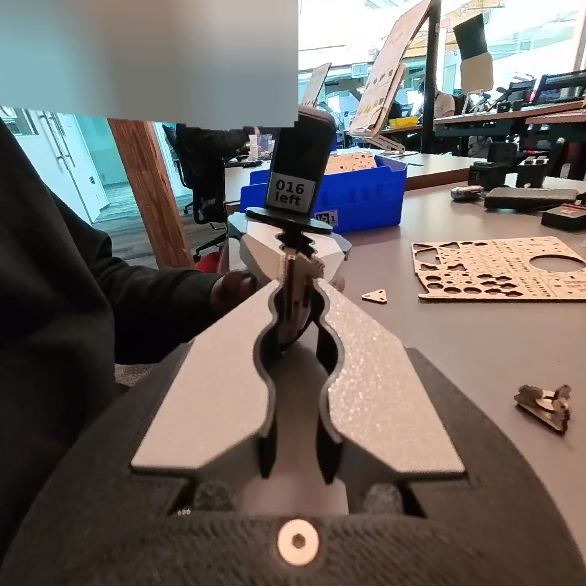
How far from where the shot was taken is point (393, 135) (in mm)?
4085

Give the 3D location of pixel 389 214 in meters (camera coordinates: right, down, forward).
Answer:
(0.172, -0.137, 0.595)

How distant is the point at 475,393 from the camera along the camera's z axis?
230 mm

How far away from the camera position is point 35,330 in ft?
0.744

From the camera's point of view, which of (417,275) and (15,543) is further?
(417,275)

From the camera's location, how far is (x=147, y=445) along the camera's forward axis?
6.7 centimetres

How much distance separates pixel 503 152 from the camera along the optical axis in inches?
29.49

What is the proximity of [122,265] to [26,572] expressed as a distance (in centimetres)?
37.4

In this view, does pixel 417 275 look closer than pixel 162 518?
No

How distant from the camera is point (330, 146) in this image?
0.270 m

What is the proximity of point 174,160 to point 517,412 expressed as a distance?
165.67 inches

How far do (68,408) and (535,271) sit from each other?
0.455 m

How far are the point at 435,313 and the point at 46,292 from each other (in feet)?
1.079

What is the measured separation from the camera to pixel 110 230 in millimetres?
4365

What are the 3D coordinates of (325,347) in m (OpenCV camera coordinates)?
(0.010, 0.017, 0.104)

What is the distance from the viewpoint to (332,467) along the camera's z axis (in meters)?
0.074

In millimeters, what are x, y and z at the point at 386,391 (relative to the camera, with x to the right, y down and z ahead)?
(23, 24, 78)

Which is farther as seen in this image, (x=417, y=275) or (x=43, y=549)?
(x=417, y=275)

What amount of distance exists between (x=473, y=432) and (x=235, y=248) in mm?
556

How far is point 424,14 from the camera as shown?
1.139 m

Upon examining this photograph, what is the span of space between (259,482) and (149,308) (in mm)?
214
